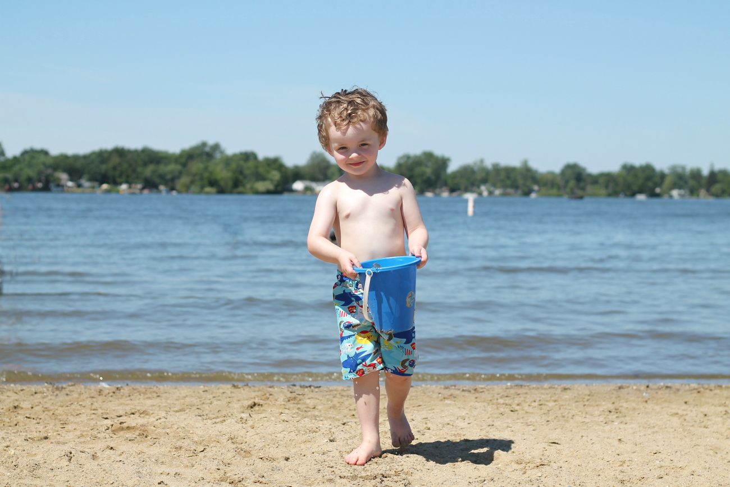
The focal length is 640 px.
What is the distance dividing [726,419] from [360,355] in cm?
243

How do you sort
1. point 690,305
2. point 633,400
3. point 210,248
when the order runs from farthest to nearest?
point 210,248 → point 690,305 → point 633,400

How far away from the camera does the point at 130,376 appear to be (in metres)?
5.25

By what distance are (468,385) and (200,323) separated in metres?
3.53

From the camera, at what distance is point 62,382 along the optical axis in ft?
16.5

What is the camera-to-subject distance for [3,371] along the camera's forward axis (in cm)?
527

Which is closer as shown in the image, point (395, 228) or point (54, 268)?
point (395, 228)

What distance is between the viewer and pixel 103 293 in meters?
9.44

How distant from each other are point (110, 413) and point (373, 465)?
5.89 feet

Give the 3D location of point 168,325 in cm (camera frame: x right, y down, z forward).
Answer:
(-218, 91, 714)

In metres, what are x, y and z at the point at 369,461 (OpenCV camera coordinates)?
(0.02, 1.03, 3.05)

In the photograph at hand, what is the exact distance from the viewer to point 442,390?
474 centimetres

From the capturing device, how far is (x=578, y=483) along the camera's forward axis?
9.27 ft

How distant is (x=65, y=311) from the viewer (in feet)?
25.9

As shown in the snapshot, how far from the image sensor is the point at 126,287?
10.1 m

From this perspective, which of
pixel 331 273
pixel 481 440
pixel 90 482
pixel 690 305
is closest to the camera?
pixel 90 482

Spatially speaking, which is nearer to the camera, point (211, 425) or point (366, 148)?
point (366, 148)

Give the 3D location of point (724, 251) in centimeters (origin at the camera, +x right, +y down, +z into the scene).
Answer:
(1069, 23, 1916)

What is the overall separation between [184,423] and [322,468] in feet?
3.61

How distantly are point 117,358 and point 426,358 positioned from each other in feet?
9.12

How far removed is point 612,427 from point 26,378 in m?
4.33

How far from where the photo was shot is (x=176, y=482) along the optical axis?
2766 millimetres
